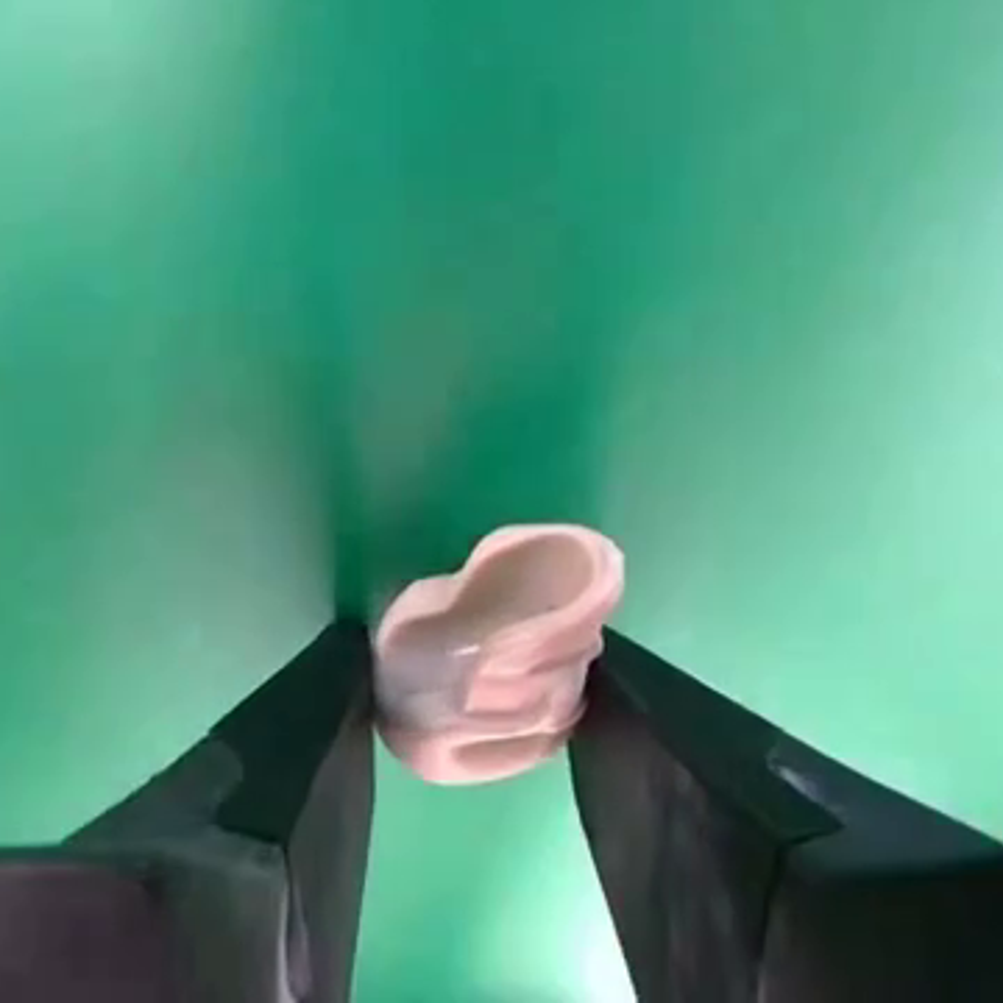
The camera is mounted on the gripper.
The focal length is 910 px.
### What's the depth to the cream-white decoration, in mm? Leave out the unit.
91

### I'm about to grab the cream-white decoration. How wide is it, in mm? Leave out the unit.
23

